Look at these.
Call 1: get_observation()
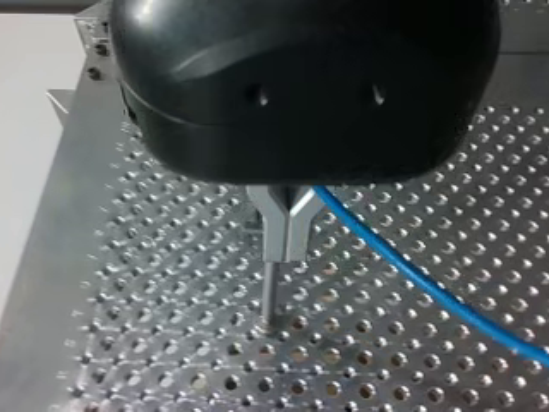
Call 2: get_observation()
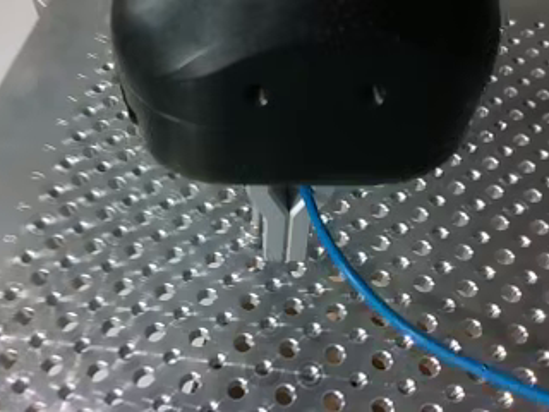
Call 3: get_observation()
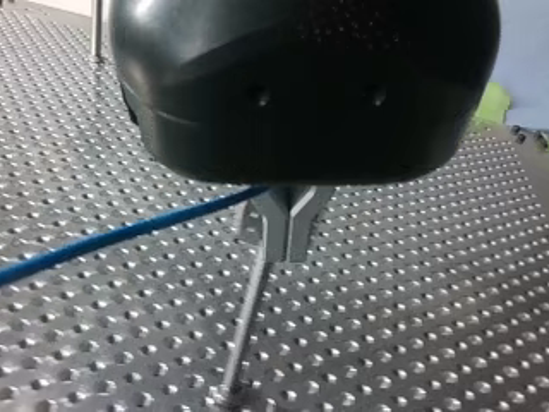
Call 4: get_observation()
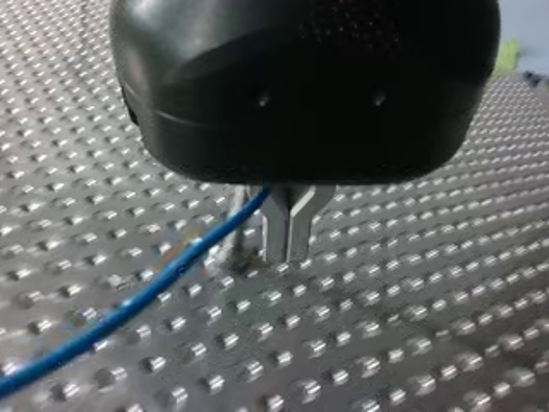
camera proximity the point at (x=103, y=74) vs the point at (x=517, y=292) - the point at (x=517, y=292)
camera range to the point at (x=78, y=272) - 19.6 centimeters
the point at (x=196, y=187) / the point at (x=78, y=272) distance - 8.8 centimeters
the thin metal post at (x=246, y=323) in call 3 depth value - 23.8 centimeters
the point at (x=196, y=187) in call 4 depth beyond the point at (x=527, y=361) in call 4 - 5.7 centimeters
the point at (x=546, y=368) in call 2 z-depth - 22.8 centimeters
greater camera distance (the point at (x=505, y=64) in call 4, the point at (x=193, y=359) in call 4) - the point at (x=505, y=64) in call 4
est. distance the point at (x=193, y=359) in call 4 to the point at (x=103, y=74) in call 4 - 26.6 centimeters
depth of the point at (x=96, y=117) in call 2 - 30.4 centimeters
